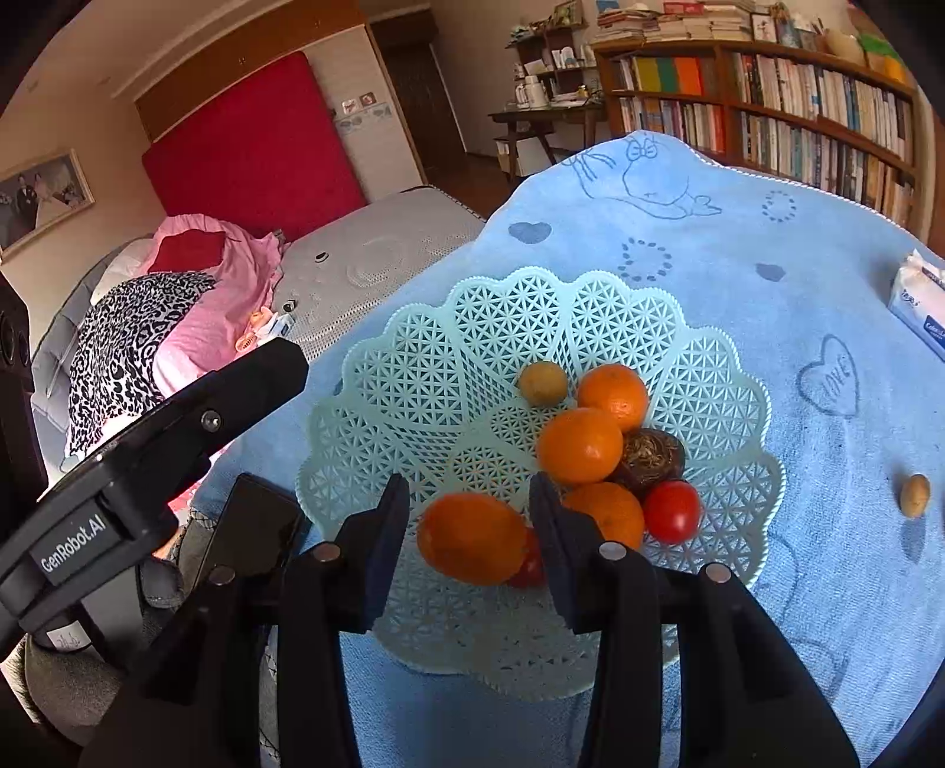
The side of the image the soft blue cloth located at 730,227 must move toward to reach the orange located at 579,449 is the left.
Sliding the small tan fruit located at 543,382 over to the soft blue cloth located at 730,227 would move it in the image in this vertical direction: up.
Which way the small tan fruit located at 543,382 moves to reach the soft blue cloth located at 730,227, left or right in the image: right.
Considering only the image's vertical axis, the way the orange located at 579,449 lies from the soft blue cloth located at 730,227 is down.
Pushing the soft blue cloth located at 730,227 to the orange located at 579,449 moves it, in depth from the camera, closer
